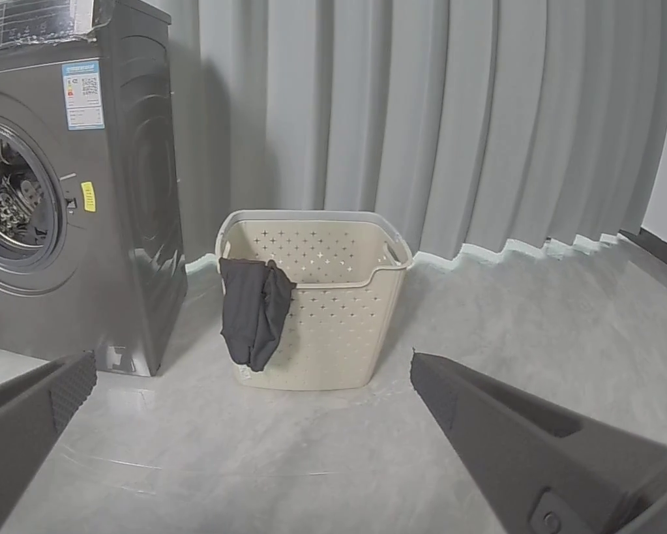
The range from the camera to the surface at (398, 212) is 122.5 centimeters.
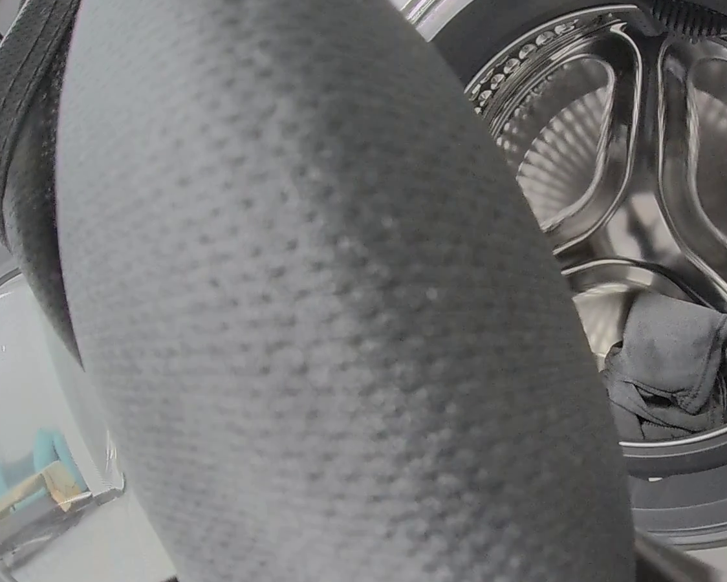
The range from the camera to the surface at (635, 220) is 30.6 centimeters.
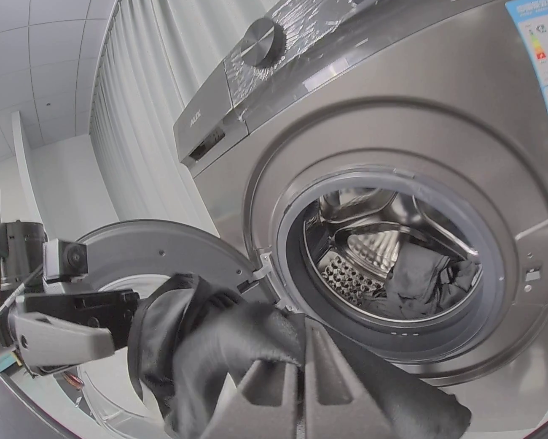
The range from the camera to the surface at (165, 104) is 126.8 centimeters.
